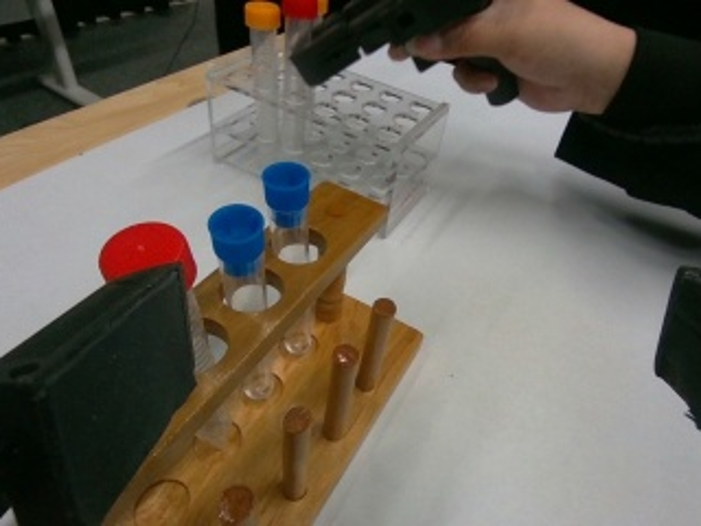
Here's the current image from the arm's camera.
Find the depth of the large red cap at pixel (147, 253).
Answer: 11.7cm
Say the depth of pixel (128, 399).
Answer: 7.1cm
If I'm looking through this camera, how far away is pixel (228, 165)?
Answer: 37.7cm
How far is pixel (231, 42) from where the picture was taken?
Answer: 149.4cm
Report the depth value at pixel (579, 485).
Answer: 21.6cm
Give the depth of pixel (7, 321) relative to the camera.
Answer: 25.8cm
